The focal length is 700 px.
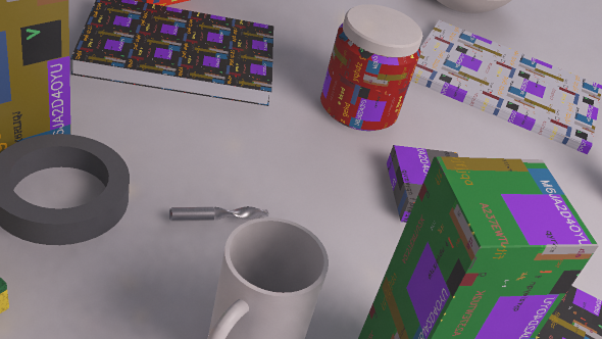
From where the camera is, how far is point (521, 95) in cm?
86.5

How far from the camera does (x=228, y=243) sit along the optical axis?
1.505 ft

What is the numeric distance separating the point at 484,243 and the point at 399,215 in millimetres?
305

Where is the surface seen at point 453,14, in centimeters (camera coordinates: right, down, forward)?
(22.4, -22.6, 102.6)

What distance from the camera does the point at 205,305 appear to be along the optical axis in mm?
545

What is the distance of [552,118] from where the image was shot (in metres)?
0.837

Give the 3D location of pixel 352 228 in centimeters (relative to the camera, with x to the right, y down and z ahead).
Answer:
(4.7, 5.4, 64.3)

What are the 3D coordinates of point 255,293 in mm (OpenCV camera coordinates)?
(-28, 77, 435)

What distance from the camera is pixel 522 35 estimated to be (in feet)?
3.355

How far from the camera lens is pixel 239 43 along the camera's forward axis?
0.807m

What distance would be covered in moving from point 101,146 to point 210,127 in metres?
0.125

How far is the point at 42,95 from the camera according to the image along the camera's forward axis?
60.8 centimetres

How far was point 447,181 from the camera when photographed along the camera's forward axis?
395 mm

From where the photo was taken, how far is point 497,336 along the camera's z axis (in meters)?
0.423
